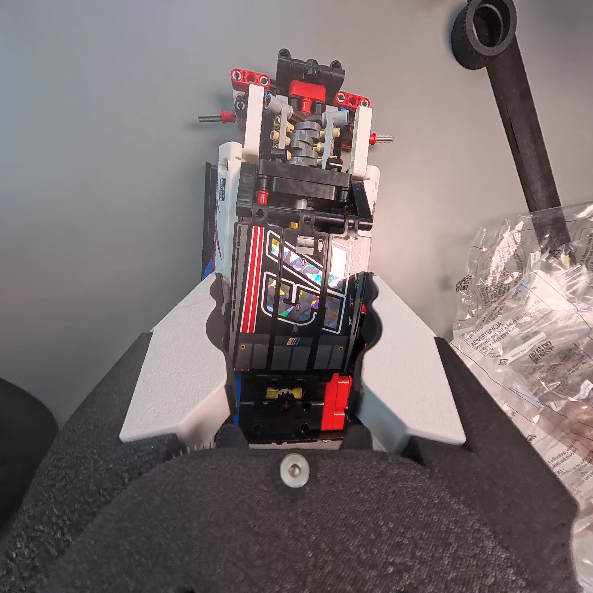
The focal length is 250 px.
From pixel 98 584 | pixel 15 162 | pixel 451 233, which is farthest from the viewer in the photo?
pixel 451 233

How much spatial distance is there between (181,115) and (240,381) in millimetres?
180

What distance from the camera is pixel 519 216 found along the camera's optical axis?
0.207 meters

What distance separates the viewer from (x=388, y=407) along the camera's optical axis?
6.5cm

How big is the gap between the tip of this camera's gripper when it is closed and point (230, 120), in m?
0.107

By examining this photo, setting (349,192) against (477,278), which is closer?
(349,192)

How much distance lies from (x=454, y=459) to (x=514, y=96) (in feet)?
0.945

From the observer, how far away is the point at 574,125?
0.217 metres

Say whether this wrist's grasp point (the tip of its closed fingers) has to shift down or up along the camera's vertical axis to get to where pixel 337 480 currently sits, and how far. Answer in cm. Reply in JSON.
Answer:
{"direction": "down", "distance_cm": 5.0}

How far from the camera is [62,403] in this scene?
0.187 metres

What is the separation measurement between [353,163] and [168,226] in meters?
0.133

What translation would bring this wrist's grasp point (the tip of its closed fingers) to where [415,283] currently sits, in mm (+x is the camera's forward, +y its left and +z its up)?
(66, -105, -3)

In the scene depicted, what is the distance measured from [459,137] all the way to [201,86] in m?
0.200

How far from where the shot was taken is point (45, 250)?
0.556ft

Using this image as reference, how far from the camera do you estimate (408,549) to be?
0.040 metres

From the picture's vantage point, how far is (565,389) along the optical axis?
19.5cm

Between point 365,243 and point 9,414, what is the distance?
258mm

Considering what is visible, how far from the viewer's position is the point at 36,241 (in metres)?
0.168

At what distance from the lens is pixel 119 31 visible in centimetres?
15.6

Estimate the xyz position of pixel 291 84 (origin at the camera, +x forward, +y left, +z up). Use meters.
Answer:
(0.151, 0.003, 0.129)

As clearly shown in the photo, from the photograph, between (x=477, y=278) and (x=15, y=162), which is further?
(x=477, y=278)

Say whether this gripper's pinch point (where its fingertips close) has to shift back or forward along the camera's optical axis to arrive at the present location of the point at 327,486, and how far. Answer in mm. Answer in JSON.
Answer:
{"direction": "back", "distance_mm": 105}

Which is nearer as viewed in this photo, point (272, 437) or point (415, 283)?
point (272, 437)

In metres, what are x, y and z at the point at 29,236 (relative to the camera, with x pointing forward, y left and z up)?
(0.166, 0.179, 0.040)

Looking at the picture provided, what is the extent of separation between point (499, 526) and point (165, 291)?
7.90 inches

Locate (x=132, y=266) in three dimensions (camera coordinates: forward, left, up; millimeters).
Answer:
(180, 119, 22)

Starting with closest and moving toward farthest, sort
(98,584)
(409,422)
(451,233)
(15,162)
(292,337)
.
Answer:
(98,584) → (409,422) → (292,337) → (15,162) → (451,233)
